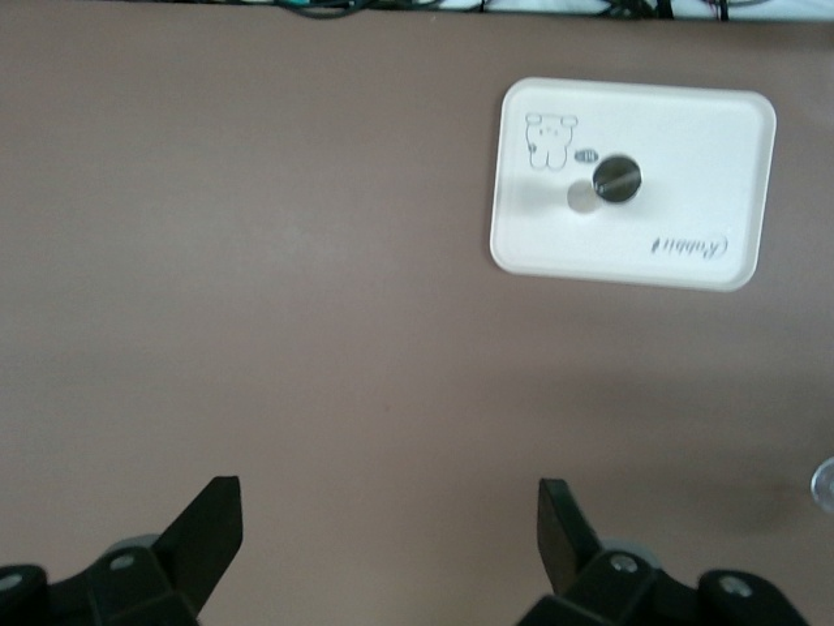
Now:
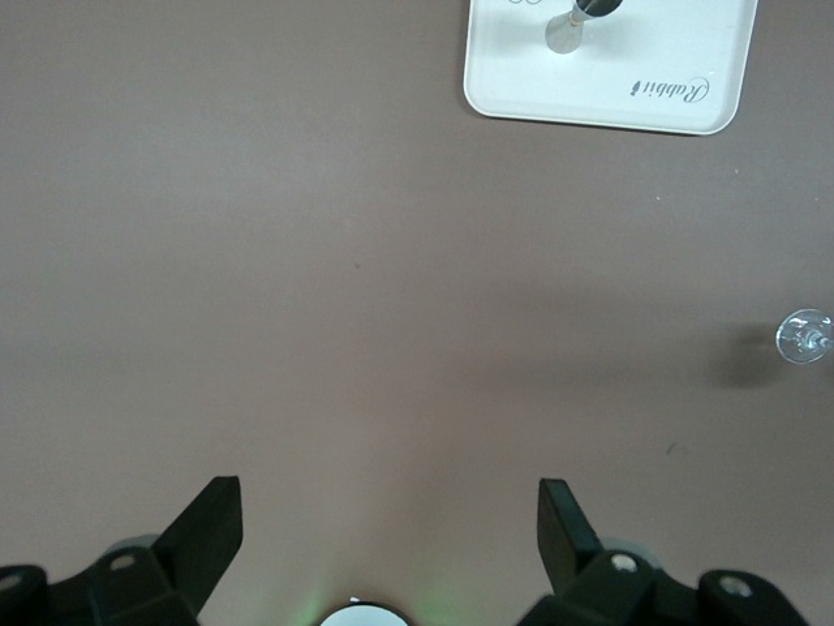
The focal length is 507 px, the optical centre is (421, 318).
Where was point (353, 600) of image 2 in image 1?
out of view
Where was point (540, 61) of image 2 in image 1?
[562, 221]
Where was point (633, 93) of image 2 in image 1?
[654, 249]
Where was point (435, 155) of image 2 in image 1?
[462, 306]
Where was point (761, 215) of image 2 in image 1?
[787, 365]
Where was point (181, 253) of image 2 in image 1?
[219, 393]
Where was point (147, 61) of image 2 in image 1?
[198, 221]
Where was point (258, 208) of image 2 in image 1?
[293, 352]
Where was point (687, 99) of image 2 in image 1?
[706, 256]
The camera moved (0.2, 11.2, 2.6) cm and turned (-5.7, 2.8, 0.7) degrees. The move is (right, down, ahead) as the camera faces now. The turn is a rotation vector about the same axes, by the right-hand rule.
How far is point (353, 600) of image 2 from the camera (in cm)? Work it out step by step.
Same point in image 1: out of view, so can't triangulate
Depth ≈ 68.8 cm
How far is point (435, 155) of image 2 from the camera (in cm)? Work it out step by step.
Same point in image 1: (462, 306)
Lens distortion: small
Corrected for the turn = (462, 306) rotated by (5.7, -2.8, -0.7) degrees = (437, 255)
Shift in y = 255 - 155 = 100 px
Pixels from centre = 255 - 318 = -63 px
Depth = (focal length · move down - pixels from centre · move ahead) / shift = (507 · 11.2 - (-63) · 2.6) / 100 = (5678.4 - (-163.8)) / 100 = 5842.2 / 100 = 58.4 cm
